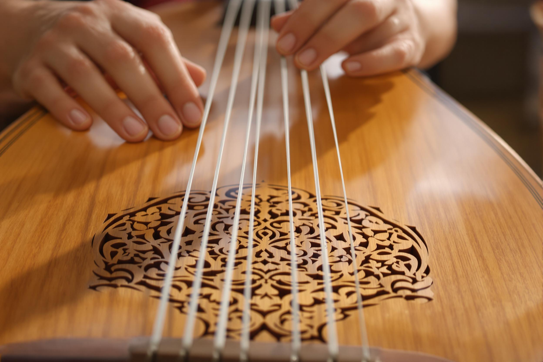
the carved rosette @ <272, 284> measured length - 0.125 meters
